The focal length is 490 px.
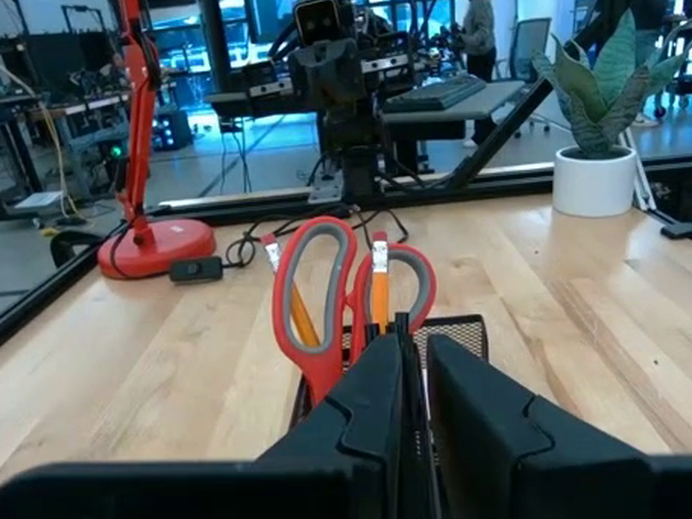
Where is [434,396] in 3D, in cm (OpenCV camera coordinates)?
(1.7, 2.6, 9.4)

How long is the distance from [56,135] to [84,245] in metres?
4.219

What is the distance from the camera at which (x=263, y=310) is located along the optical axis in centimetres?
49.8

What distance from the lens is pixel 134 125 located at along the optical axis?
0.513 meters

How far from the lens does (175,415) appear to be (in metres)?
0.365

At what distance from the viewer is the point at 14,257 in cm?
338.7

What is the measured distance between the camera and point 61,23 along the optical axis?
4.888 meters

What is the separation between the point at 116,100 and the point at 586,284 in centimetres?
537.6

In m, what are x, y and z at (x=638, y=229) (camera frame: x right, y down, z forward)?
(0.345, -0.035, 0.565)

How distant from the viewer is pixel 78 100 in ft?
14.726

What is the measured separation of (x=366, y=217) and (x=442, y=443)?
62.5 cm

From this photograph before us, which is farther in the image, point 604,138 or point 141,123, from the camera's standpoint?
point 604,138

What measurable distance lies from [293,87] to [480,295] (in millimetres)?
278

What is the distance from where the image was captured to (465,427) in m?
0.077

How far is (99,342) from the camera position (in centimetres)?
48.1

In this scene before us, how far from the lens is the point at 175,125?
5.192m

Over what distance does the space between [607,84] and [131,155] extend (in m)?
0.553

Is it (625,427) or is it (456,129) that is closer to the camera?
(625,427)

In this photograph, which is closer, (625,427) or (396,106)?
(625,427)

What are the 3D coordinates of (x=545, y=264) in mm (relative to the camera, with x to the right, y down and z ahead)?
(211, 6, 512)

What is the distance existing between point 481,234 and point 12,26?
563.2 cm

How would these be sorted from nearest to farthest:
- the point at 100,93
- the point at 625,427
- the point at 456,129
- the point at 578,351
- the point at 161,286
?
1. the point at 625,427
2. the point at 578,351
3. the point at 161,286
4. the point at 456,129
5. the point at 100,93

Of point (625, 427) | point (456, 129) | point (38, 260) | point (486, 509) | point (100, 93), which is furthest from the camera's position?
point (100, 93)
